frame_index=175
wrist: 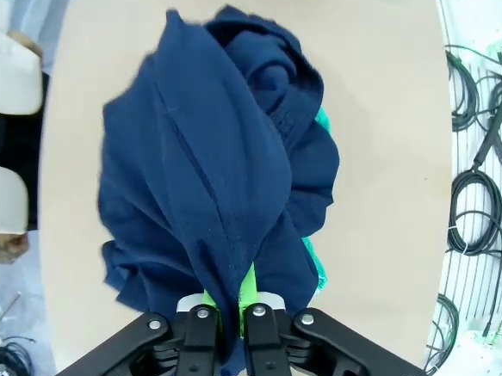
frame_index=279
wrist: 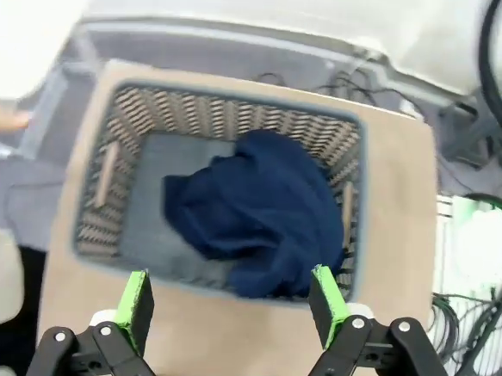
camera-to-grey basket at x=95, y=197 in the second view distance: 32.7 cm
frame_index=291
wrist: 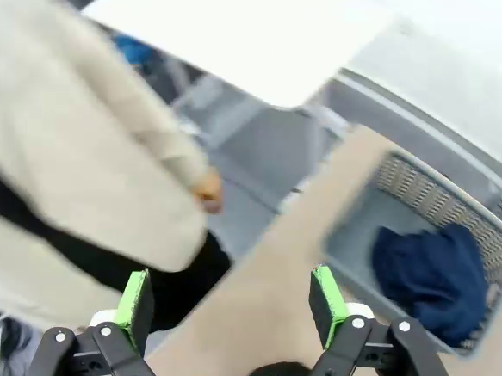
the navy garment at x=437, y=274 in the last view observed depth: 40.0 cm
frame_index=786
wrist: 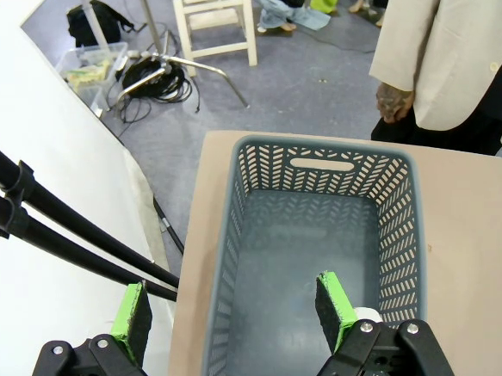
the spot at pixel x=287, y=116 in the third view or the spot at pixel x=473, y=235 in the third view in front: the spot at pixel x=473, y=235 in the third view
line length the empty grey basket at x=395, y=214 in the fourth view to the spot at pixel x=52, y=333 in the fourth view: 67.1 cm
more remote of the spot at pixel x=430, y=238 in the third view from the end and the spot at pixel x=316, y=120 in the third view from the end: the spot at pixel x=430, y=238 in the third view from the end
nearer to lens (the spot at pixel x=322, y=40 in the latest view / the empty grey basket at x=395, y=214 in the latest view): the empty grey basket at x=395, y=214 in the latest view
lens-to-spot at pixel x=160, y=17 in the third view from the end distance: 152.6 cm
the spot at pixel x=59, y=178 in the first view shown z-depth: 37.0 cm
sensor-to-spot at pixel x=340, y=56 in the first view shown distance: 38.9 cm
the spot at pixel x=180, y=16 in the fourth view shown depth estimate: 154.1 cm
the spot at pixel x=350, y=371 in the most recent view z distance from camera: 7.6 cm
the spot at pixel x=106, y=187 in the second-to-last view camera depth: 44.7 cm
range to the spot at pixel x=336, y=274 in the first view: 39.3 cm
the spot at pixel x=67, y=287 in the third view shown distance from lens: 45.3 cm
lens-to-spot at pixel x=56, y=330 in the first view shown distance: 37.4 cm
